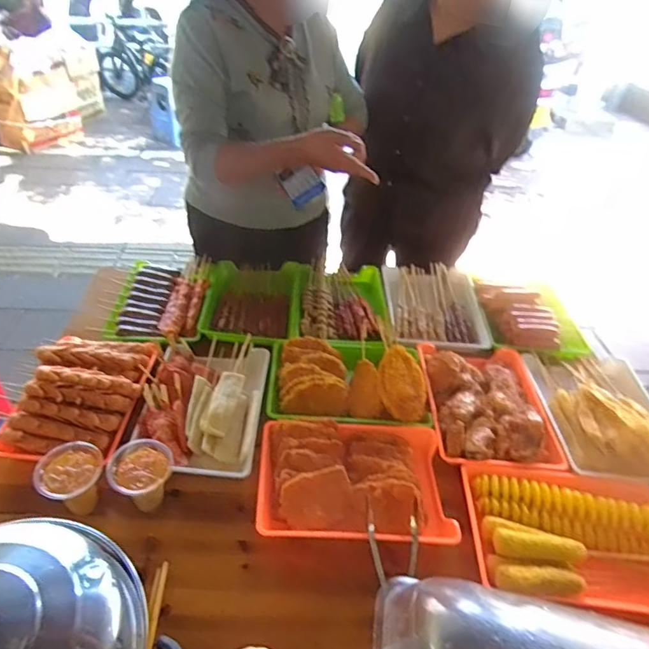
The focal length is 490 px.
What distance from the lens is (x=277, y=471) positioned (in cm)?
77.7

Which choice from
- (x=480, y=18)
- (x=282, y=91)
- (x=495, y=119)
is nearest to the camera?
(x=282, y=91)

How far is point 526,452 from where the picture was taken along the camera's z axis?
837 mm

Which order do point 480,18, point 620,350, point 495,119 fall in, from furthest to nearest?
point 620,350, point 495,119, point 480,18

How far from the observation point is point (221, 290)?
46.33 inches

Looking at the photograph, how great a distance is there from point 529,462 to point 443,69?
915 mm

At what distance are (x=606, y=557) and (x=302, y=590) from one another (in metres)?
0.451

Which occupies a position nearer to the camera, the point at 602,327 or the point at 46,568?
the point at 46,568

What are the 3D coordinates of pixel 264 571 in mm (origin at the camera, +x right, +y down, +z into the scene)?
(-89, 362, 707)

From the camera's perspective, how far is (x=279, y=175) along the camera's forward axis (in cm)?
109.5

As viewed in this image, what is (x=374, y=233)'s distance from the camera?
138.5 centimetres

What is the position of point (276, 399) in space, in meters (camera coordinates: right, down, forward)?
(-0.091, 0.142, 0.914)

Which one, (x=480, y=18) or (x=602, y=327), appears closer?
(x=480, y=18)

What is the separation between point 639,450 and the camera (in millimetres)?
841

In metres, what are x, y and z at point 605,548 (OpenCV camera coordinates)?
(0.412, 0.331, 0.753)

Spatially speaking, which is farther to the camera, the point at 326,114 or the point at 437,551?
the point at 326,114

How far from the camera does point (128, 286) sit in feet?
3.698

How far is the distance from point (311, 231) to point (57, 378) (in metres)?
0.708

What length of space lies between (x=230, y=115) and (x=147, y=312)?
1.508ft

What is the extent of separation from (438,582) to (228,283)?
0.841 m

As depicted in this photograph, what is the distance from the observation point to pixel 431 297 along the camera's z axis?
1.215 metres

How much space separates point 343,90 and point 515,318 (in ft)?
2.234

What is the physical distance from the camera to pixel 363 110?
1.291 meters
